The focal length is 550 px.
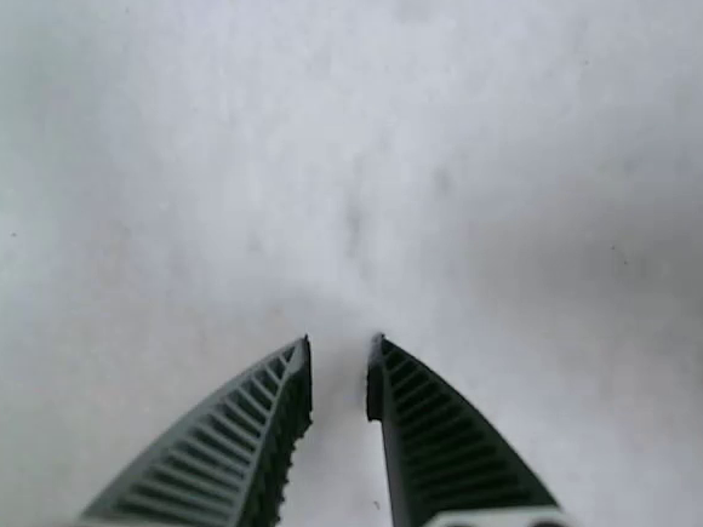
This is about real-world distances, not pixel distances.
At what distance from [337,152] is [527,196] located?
56 millimetres

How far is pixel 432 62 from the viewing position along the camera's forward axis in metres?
0.16

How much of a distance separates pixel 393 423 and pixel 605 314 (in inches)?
2.93

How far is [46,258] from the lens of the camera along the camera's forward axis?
173mm

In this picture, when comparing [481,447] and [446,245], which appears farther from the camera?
[446,245]

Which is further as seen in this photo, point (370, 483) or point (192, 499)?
point (370, 483)

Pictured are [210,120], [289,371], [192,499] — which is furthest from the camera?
[210,120]

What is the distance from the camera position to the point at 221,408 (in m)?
0.10

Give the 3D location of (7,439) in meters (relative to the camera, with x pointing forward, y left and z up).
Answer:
(0.175, 0.110, -0.056)

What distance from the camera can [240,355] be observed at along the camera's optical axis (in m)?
0.16

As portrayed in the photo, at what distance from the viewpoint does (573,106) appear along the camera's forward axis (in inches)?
6.03

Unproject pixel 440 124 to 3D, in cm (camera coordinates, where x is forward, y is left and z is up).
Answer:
(15.8, -2.6, 4.0)

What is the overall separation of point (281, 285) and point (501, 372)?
6.7cm

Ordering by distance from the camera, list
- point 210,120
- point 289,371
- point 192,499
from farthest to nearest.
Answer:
point 210,120 → point 289,371 → point 192,499

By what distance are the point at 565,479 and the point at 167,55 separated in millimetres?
168

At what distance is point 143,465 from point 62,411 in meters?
0.10

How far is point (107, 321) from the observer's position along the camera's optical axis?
17.0 centimetres

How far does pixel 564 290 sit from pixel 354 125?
7.5cm

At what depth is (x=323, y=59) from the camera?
16.3cm

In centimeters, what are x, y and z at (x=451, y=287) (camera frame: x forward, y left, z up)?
(15.5, -2.8, -0.7)

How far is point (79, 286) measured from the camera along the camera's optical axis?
0.17 metres

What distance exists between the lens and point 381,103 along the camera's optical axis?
0.526 feet

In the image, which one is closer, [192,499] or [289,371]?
[192,499]
